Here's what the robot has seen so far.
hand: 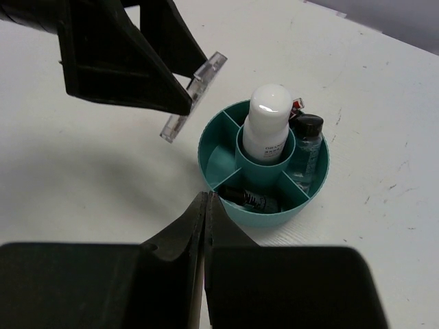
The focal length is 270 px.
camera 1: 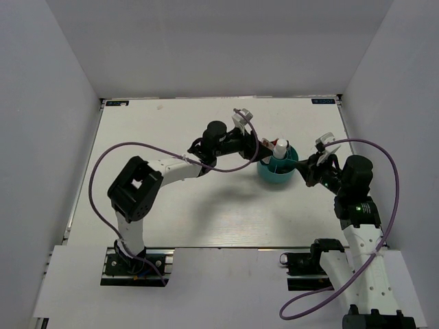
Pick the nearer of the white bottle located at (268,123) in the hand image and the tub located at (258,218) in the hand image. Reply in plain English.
That's the white bottle.

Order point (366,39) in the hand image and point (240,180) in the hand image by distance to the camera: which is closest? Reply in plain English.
Point (240,180) in the hand image is closest.

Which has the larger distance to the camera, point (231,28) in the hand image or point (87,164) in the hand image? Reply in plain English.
Looks like point (231,28) in the hand image.

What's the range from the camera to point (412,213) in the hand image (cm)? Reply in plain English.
Roughly 36.4 centimeters.

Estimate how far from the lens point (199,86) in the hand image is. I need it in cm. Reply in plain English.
Estimated at 19.4 centimeters.

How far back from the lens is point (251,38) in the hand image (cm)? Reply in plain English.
Somewhere near 50.9 centimeters.

